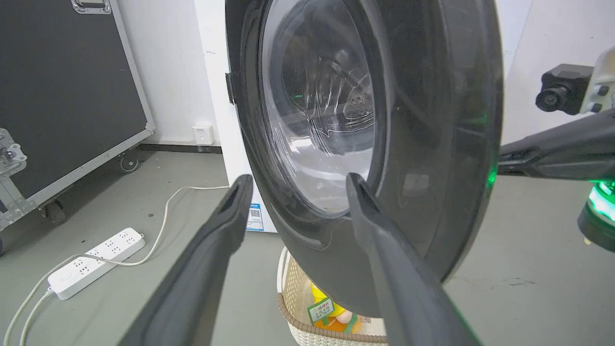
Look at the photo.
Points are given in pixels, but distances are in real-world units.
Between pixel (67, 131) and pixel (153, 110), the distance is 447 millimetres.
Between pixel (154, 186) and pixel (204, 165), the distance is 238 millimetres.
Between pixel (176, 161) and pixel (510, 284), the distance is 1410 millimetres.
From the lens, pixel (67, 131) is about 778 millimetres away.
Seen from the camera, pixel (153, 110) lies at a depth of 1190 millimetres.
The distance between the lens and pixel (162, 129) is 1247 millimetres.
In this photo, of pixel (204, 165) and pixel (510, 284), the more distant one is pixel (204, 165).
